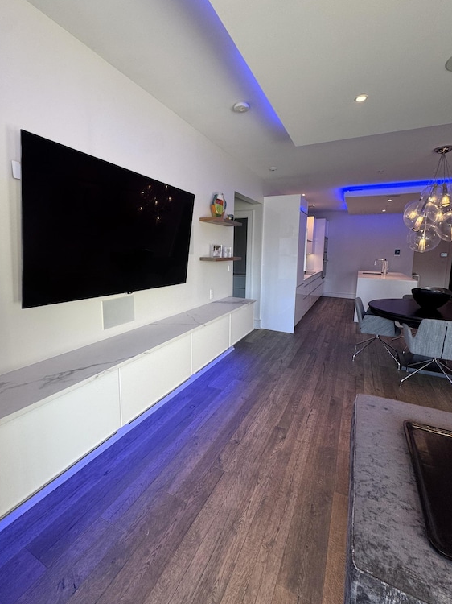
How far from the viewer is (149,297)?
8.06ft

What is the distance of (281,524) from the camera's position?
157 centimetres

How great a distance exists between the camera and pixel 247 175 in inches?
160

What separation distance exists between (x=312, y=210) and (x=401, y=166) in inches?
157

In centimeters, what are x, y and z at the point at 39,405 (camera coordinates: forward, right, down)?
(126, -86, 47)

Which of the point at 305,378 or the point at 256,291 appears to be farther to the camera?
the point at 256,291

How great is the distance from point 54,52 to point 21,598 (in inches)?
108

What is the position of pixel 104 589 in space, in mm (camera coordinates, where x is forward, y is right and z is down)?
(1253, -537, 1255)

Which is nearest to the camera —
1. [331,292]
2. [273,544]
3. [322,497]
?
[273,544]

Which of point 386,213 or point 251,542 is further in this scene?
point 386,213

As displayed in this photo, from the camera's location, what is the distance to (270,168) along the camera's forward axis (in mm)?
4053

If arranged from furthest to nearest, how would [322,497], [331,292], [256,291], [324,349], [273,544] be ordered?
[331,292], [256,291], [324,349], [322,497], [273,544]

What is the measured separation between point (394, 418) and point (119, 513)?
1671 millimetres

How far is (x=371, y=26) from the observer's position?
1297 mm

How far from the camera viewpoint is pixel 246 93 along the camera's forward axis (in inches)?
82.9

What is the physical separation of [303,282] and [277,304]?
32.1 inches

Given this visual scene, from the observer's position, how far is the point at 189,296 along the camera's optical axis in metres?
3.02

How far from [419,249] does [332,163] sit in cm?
175

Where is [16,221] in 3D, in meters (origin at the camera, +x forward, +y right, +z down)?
(1.43, -1.15, -0.45)

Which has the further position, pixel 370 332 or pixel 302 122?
pixel 370 332

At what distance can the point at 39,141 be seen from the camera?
1.33 metres

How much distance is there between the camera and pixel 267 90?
182cm

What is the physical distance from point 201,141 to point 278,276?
256cm
